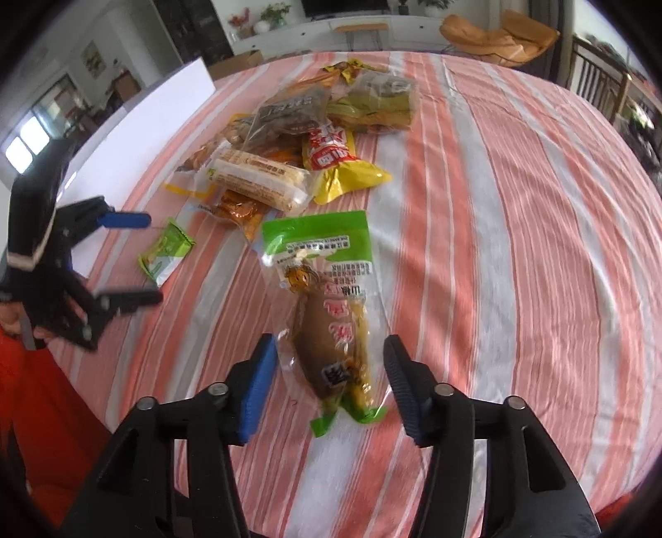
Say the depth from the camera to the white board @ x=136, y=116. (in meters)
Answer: It's roughly 0.268 m from the lens.
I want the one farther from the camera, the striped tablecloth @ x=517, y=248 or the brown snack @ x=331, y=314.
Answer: The striped tablecloth, it's more distant.
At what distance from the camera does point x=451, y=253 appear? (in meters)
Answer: Depth: 0.150 m.
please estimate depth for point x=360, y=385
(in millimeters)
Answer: 104 mm, roughly.
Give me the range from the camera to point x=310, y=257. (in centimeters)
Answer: Around 11.6 cm.
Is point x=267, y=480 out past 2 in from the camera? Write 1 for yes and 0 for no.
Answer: 1
